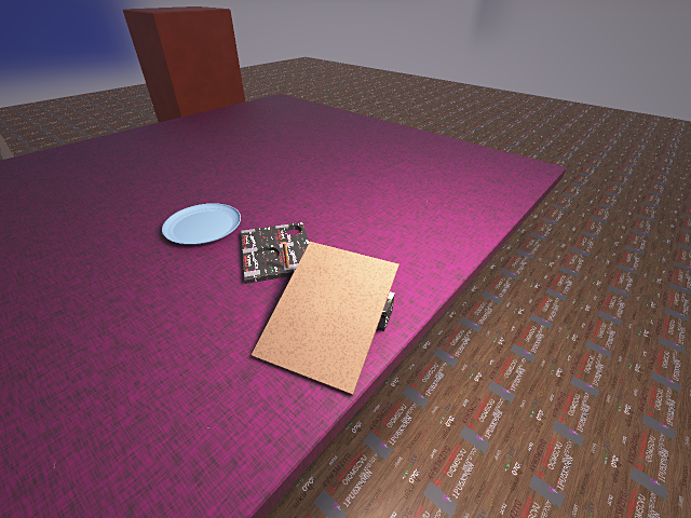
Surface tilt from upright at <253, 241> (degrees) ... 90
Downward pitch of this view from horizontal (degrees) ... 39
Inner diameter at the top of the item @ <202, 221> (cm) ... 13
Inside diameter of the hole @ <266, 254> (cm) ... 4
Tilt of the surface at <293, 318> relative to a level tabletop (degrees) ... 20
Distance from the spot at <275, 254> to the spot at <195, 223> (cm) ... 18
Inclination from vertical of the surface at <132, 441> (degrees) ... 90
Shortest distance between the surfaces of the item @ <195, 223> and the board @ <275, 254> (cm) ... 1
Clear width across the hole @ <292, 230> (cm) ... 3
